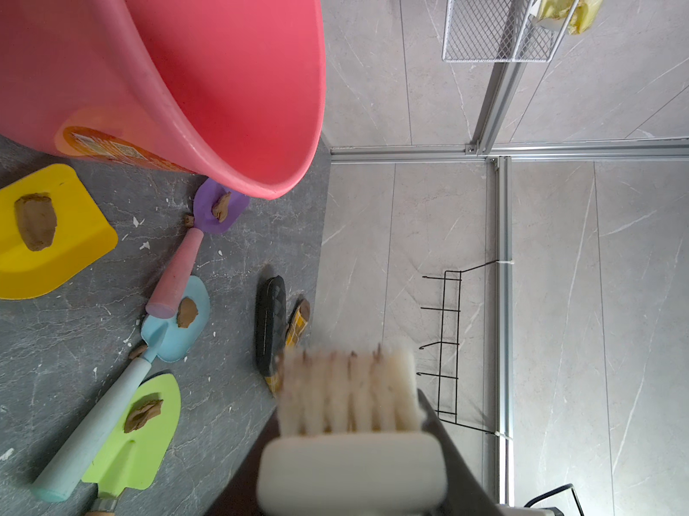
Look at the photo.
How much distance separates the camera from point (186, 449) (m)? 0.375 meters
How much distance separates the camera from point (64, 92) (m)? 0.139 meters
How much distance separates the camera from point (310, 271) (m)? 0.718 meters
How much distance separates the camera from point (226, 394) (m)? 0.442 meters
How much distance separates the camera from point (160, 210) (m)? 0.311 meters
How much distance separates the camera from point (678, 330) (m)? 0.613 meters
